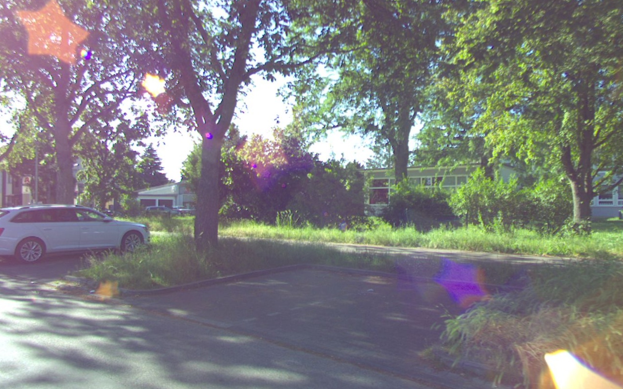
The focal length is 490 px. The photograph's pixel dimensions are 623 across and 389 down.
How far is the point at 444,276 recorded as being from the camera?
914 cm

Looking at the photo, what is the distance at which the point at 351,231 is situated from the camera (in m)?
18.7

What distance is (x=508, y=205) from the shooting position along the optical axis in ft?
54.3

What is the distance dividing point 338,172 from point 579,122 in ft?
29.3

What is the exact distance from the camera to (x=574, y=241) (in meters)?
13.1

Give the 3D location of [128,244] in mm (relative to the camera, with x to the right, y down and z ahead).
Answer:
(-5501, 1458, 14442)

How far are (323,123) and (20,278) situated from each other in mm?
28888

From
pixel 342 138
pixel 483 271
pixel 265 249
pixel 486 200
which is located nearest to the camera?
pixel 483 271

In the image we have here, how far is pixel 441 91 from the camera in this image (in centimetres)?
1025

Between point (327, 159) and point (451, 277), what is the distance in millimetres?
12082

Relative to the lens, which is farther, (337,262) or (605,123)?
(605,123)

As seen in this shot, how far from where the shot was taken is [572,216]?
1447 cm

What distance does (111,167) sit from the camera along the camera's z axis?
1274 inches

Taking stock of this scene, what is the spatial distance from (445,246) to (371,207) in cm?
510

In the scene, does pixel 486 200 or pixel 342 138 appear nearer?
pixel 486 200

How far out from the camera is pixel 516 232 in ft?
50.9

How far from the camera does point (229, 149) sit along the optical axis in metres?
25.8

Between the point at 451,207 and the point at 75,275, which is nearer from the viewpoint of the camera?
the point at 75,275

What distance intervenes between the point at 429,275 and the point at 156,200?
188ft

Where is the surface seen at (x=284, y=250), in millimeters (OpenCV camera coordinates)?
(-631, 1285, 11391)

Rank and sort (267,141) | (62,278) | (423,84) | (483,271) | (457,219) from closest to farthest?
(423,84) < (483,271) < (62,278) < (457,219) < (267,141)

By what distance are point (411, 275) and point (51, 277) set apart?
778 cm

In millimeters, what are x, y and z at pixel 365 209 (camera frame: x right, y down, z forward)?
(2177, 581, 19694)
